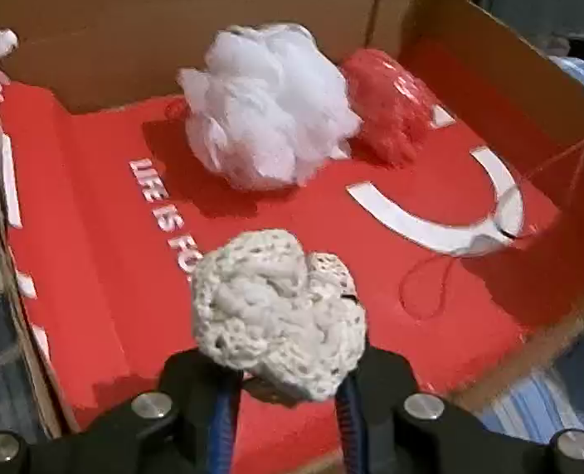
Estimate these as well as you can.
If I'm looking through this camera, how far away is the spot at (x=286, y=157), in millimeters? 255 millimeters
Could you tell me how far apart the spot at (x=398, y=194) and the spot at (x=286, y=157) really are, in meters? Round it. 0.09 meters
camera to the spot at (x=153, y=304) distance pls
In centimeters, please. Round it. 23 centimeters
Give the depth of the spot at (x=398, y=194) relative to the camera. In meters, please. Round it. 0.31 meters
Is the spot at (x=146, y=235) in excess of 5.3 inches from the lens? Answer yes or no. yes
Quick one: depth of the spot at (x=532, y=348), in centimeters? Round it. 22 centimeters
